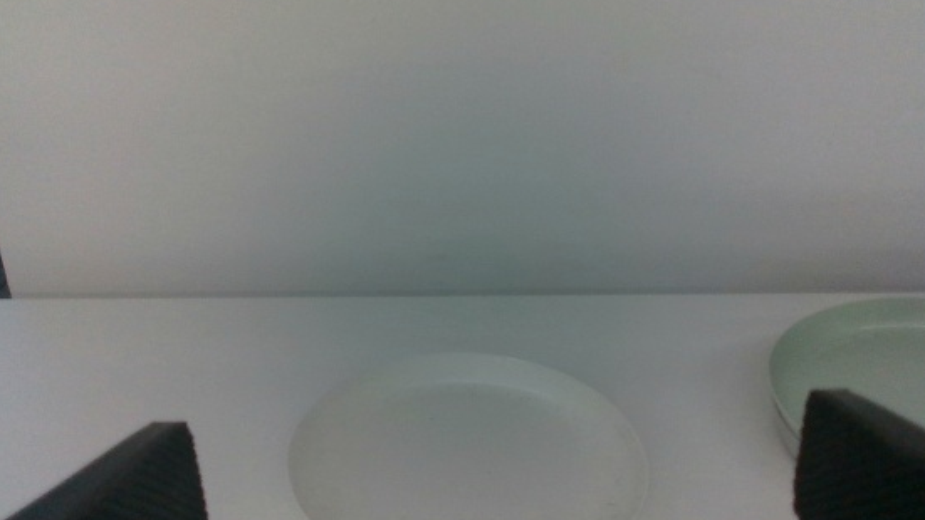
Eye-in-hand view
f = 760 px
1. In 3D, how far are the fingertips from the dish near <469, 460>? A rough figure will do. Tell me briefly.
About 30 cm from the dish near <469, 460>.
